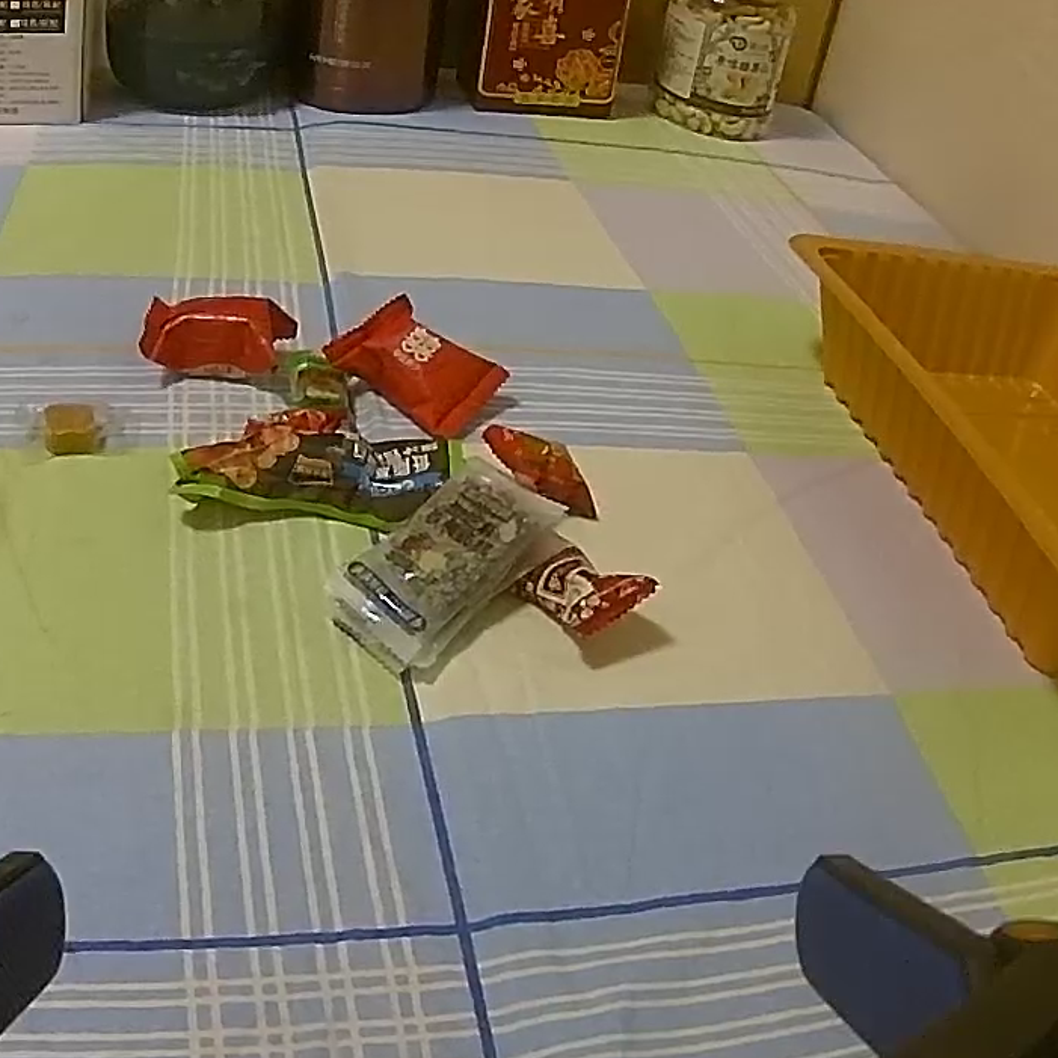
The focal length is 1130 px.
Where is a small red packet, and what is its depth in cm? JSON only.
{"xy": [424, 373], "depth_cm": 46.7}
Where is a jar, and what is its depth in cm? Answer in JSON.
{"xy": [734, 6], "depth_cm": 73.2}
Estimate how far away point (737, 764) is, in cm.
35.7
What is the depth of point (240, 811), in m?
0.323
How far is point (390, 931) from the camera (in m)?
0.299
